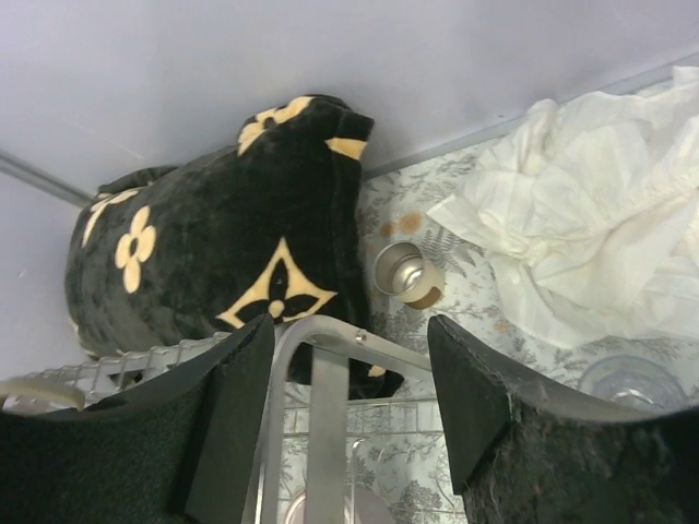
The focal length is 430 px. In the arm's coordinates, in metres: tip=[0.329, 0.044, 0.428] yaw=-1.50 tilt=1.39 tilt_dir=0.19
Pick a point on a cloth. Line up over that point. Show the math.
Cloth: pixel (579, 206)
Spot straight below the gripper: (567, 435)
Error right in the image ≈ 0.074 m
Error up in the image ≈ 0.220 m
Image right, in the arm's axes = (cos(yaw), sin(yaw)) = (cos(-1.50), sin(-1.50)) = (0.071, -0.997)
Image up, in the arm's axes = (-sin(yaw), cos(yaw)) = (0.997, 0.071)
Move = error right × image right + error up × image up = 0.074 × (0.071, -0.997) + 0.220 × (0.997, 0.071) = (0.225, -0.058) m
New position = tip + move = (0.329, 0.044) + (0.225, -0.058) = (0.554, -0.014) m
Distance to move = √(0.225² + (-0.058)²) = 0.232 m
Lined up to begin with (within 0.02 m)? 0.232 ≥ 0.02, so no
